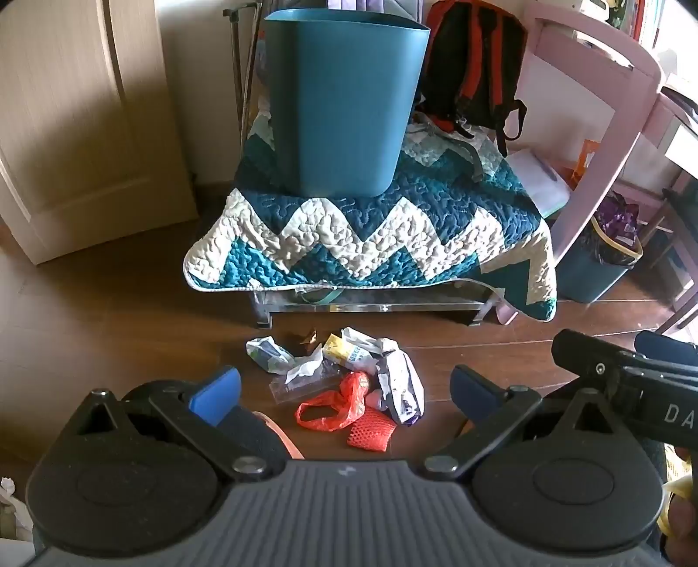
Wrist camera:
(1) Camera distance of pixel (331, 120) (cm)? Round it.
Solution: The camera sees pixel (331, 120) at a depth of 40 cm.
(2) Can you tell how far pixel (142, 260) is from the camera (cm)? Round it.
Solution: Looking through the camera, pixel (142, 260) is about 90 cm away.
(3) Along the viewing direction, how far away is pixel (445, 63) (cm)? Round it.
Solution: Along the camera's viewing axis, pixel (445, 63) is 62 cm out.
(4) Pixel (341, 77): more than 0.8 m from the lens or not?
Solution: no
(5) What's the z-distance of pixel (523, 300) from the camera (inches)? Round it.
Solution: Pixel (523, 300) has a depth from the camera of 26 in.
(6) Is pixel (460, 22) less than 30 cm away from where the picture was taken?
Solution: no
